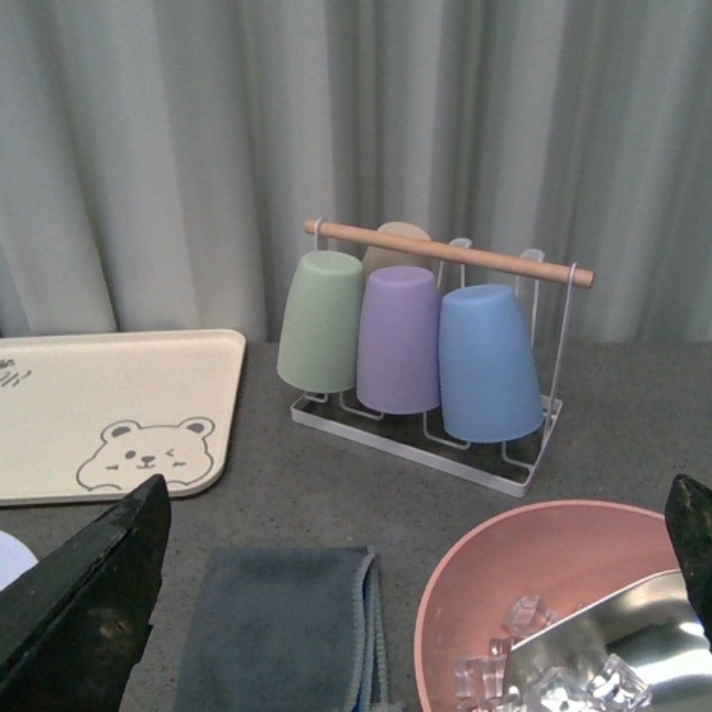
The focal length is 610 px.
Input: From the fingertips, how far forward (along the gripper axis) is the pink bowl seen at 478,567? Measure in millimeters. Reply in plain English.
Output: For the fingertips to be even with the pink bowl seen at 478,567, the arm must advance 159 millimetres.
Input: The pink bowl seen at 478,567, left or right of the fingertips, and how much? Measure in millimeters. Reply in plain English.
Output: Relative to the jaws, the side-to-side position of the pink bowl seen at 478,567 is 60 millimetres to the right.
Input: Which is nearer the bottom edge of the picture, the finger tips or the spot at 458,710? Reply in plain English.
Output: The spot at 458,710 is nearer the bottom of the picture than the finger tips.
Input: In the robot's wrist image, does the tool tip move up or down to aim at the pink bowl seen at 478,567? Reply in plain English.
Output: Seen from the hand camera, aiming at the pink bowl seen at 478,567 calls for a shift down.
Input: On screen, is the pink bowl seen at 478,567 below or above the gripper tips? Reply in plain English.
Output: The pink bowl seen at 478,567 appears below the gripper tips in the 2D image.
